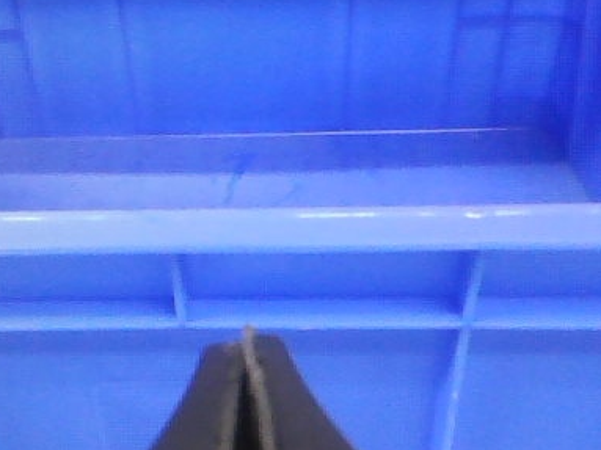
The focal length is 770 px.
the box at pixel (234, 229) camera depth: 172 millimetres
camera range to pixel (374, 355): 202 millimetres
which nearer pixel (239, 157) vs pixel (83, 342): pixel (83, 342)
